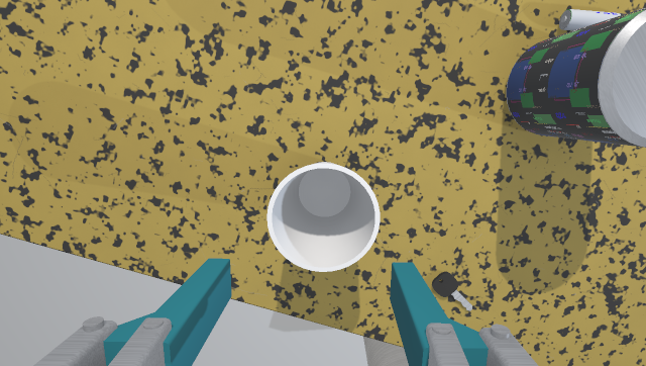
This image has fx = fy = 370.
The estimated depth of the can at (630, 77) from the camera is 183 millimeters.
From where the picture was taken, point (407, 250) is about 318 millimeters away.
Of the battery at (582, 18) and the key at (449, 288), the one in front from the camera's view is the battery.
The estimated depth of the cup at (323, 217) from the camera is 307 millimeters.
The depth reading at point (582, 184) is 305 millimeters.
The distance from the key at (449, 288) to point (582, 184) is 144 millimeters.
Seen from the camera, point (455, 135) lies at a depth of 298 millimeters.
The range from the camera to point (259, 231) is 316 millimeters.
